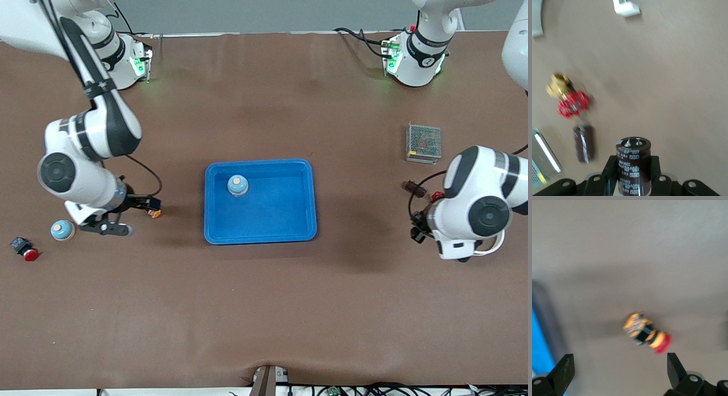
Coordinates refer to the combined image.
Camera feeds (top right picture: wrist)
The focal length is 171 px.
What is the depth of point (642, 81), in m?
0.259
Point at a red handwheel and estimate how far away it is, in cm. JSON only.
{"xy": [568, 99], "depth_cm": 25.4}
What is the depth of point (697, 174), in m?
0.271
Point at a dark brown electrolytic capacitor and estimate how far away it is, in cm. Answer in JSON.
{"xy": [634, 159], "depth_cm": 13.4}
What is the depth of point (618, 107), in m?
0.281
